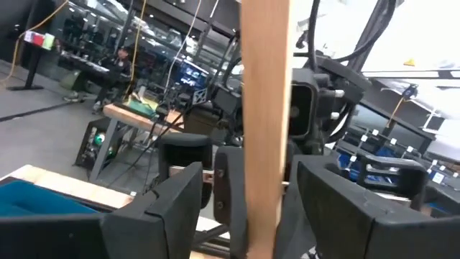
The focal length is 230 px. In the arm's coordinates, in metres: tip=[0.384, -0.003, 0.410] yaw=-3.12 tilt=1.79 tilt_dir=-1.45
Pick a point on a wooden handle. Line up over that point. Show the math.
Wooden handle: pixel (266, 180)
Spot straight below the gripper: (243, 194)
Gap right in the picture ~ 0.005 m
Gap up in the picture ~ -0.008 m (as if seen from straight overhead; perspective puts the point's pixel above the landing spot)
Picture right, in the arm's axes = (cos(yaw), sin(yaw)) = (cos(-3.12), sin(-3.12)) = (-1.000, -0.022)
Picture up, in the arm's axes = (-sin(yaw), cos(yaw)) = (0.022, -1.000)
Move = gap right * picture right + gap up * picture up = 0.005 * (-1.000, -0.022) + (-0.008) * (0.022, -1.000) = (-0.005, 0.008) m
Goal = tip + move = (0.384, -0.003) + (-0.005, 0.008) = (0.379, 0.005) m
Length of the move = sqrt((-0.005)**2 + 0.008**2) = 0.009 m
Already lined up (within 0.02 m)? 0.009 < 0.02, so yes
